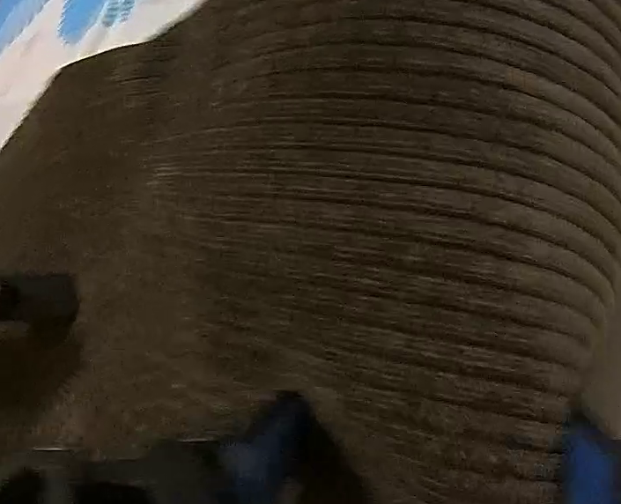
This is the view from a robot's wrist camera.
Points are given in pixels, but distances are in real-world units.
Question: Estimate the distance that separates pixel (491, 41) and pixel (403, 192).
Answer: 33 mm.

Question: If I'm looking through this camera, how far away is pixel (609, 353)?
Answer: 174 mm.

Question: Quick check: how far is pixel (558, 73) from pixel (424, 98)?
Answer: 26 mm.

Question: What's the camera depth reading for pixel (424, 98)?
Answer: 121 mm.

